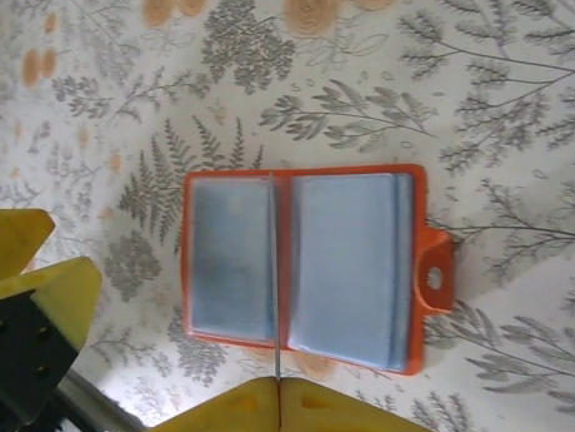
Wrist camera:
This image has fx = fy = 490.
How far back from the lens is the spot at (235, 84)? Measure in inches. That's 12.3 in.
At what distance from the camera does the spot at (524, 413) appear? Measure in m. 0.206 m from the camera.
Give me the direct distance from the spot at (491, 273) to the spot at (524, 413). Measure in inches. They're about 2.3 in apart.
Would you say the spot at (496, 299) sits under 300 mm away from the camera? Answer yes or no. yes
